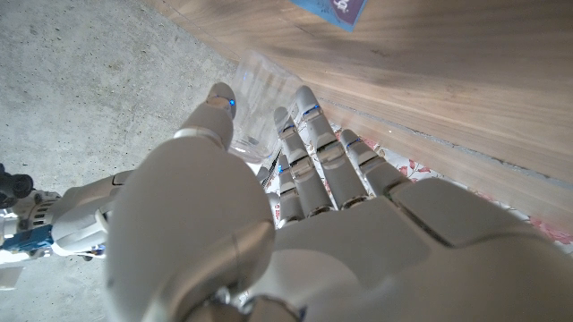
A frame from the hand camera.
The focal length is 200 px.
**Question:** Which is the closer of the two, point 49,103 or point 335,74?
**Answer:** point 335,74

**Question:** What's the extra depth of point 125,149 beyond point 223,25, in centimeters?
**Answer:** about 35.0cm

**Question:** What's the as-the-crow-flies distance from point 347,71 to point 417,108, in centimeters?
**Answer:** about 7.6cm

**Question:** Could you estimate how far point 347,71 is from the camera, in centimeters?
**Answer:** about 20.5cm

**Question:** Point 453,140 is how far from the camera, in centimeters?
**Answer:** about 22.1cm

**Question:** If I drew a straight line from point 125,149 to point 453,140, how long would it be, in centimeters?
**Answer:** about 83.6cm

